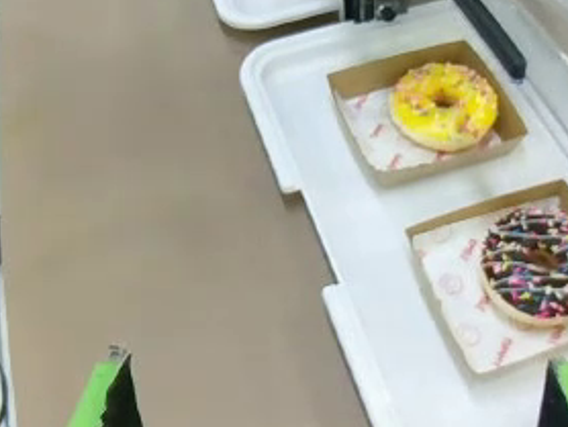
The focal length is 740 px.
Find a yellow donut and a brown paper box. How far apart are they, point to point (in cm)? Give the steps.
Yellow donut: at (442, 101), depth ≈ 65.4 cm
Brown paper box: at (379, 74), depth ≈ 68.5 cm
Gap across the image ≈ 6.1 cm
Depth gap = 68.5 − 65.4 = 3.1 cm
Straight-line distance = √(gap across the image² + depth gap²) = √(6.1² + 3.1²) = 6.8 cm
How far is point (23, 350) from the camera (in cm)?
55.9
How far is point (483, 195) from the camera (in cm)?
60.4
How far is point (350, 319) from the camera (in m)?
0.529
